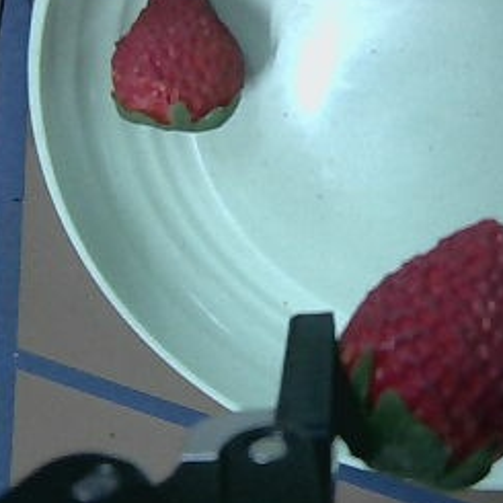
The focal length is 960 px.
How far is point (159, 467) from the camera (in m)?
0.33
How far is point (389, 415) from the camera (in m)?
0.13
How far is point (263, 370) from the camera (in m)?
0.27
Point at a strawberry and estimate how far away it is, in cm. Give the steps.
Location: (436, 347)
Opposite edges: (423, 256), (457, 487)
Size in pixels = √((457 − 423)² + (487 − 256)²) = 233 px
True size ≈ 3.2 cm
Distance from the camera = focal length × true size / size in pixels = 960 × 3.2 / 233 = 13.2 cm
